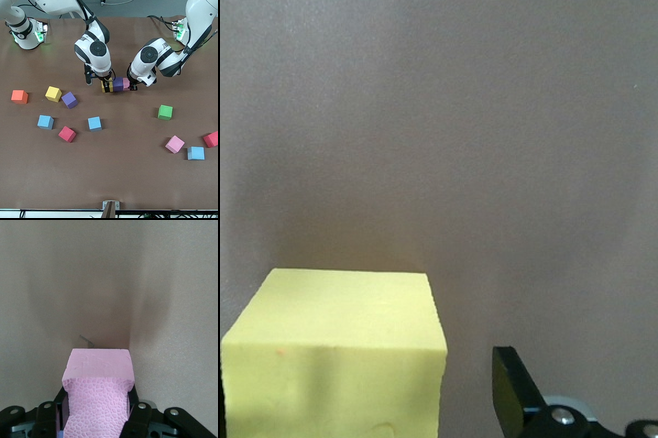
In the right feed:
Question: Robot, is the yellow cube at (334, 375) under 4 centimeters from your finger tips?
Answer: no

